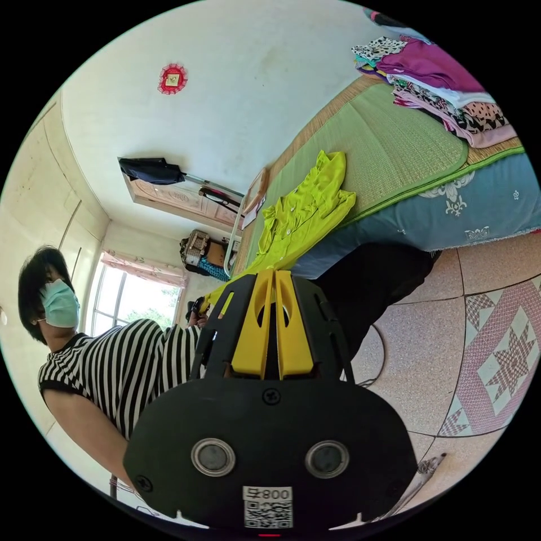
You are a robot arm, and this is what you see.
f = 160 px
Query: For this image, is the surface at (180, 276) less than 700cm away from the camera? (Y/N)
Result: Y.
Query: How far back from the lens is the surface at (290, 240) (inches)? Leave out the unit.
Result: 24.4
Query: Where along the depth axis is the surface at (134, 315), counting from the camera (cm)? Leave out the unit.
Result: 264.7
